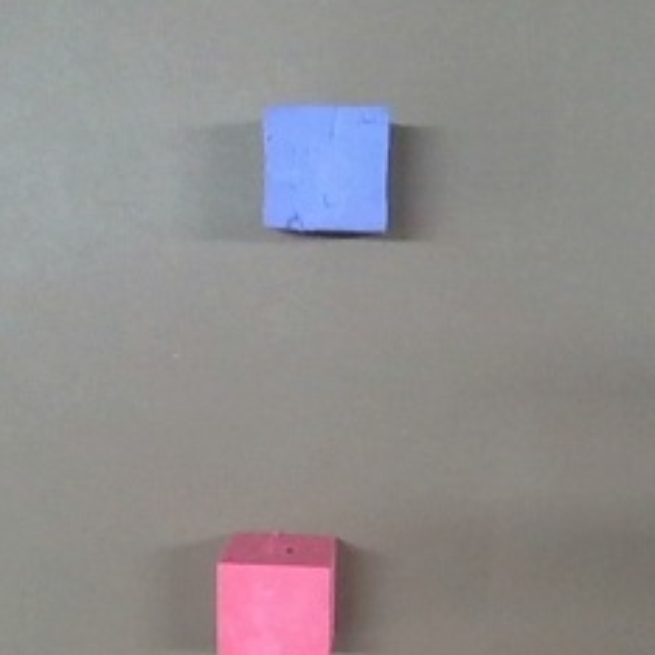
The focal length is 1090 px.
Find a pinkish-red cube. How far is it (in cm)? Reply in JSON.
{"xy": [274, 577], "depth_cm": 56.7}
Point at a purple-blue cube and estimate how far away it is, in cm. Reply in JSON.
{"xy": [324, 150], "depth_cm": 52.5}
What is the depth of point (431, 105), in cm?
57.7
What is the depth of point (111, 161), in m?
0.587
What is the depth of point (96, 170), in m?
0.588
